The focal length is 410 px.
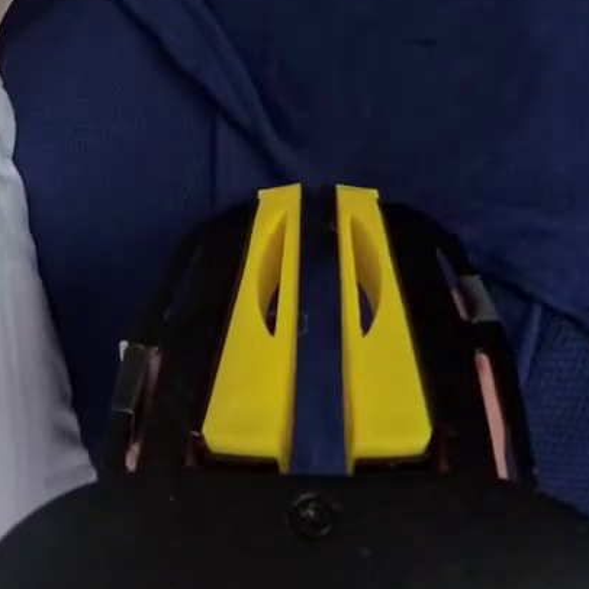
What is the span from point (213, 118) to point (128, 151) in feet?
0.204

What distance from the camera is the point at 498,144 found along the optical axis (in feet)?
0.495

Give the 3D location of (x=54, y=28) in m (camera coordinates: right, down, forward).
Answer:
(-0.184, -0.189, 0.229)

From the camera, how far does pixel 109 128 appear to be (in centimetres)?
22.3

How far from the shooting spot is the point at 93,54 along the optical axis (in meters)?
0.219

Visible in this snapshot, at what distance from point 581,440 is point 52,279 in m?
0.329

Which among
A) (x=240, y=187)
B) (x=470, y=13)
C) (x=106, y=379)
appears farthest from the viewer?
(x=106, y=379)

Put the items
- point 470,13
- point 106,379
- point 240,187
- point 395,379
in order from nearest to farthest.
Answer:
point 395,379, point 470,13, point 240,187, point 106,379

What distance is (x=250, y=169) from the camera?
0.635 ft

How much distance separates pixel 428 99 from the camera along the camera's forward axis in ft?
0.518

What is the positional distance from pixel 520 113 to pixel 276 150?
113 mm

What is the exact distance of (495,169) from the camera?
154 millimetres

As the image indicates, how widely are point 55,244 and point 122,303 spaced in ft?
0.249

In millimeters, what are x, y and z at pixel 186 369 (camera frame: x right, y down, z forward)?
(-20, 14, 76)

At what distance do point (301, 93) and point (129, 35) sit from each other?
0.425 ft

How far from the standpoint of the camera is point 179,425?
68 mm

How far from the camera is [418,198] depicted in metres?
0.168

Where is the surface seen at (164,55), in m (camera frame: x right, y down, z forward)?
(-0.077, -0.135, 0.201)

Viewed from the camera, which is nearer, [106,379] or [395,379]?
[395,379]

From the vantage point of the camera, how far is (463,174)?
15.9 cm

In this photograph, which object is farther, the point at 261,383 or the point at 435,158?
the point at 435,158

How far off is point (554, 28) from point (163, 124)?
0.207m

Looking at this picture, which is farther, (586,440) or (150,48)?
(150,48)
